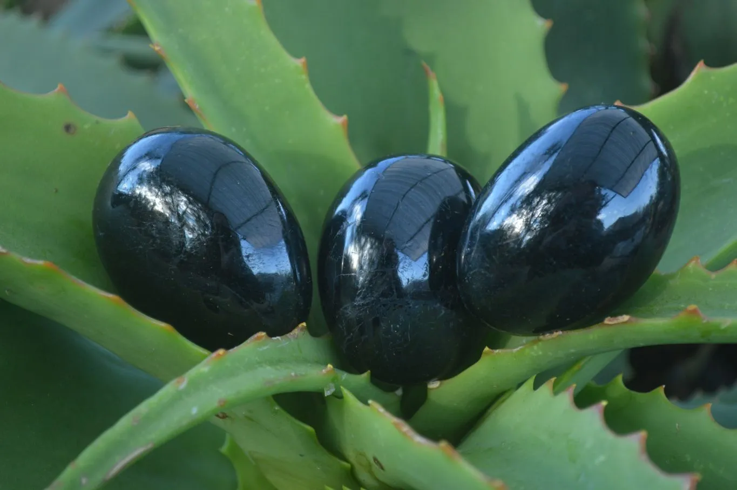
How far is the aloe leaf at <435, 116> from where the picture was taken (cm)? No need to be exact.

About 32 cm

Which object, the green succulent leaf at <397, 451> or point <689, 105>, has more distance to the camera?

Point <689, 105>

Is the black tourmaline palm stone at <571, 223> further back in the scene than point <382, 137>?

Nope

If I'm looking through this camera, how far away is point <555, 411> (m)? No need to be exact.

About 0.25 m

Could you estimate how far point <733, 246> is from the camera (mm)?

About 291 mm

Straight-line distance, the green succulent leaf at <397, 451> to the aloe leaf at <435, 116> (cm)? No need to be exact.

About 11 cm

